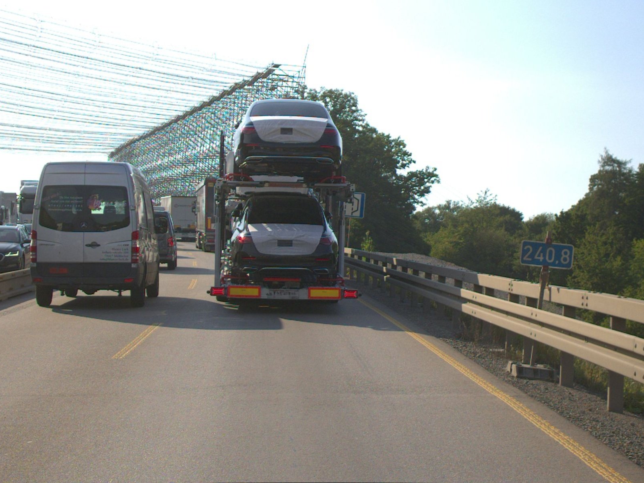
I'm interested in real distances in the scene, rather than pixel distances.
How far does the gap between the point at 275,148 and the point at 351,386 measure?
1053cm

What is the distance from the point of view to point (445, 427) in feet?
33.7

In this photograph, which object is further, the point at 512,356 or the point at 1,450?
the point at 512,356

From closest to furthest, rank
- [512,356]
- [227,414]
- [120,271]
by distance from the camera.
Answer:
[227,414] < [512,356] < [120,271]

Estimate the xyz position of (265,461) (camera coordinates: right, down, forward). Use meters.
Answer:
(-0.35, 1.36, 8.62)

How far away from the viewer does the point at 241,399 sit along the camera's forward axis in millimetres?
12024

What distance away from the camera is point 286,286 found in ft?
82.5

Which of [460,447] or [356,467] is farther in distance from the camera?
[460,447]

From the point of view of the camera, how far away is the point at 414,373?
1419 centimetres

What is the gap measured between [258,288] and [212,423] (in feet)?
41.9

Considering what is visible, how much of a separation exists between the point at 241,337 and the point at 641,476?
35.0 feet

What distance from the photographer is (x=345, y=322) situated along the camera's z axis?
2192 centimetres

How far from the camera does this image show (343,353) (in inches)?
648

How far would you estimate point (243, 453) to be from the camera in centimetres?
903

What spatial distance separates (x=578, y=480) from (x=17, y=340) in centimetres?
1091

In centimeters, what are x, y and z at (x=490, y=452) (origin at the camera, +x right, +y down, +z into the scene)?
(111, 139, 913)

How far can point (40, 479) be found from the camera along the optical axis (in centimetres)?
799

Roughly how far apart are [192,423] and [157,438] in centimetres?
75

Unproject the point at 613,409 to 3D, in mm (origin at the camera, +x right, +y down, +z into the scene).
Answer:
(2544, 1462, 12061)

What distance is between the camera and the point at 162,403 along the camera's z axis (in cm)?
1146

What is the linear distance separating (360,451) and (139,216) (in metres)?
15.2

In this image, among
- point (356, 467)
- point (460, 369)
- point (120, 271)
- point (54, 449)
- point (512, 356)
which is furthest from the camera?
point (120, 271)
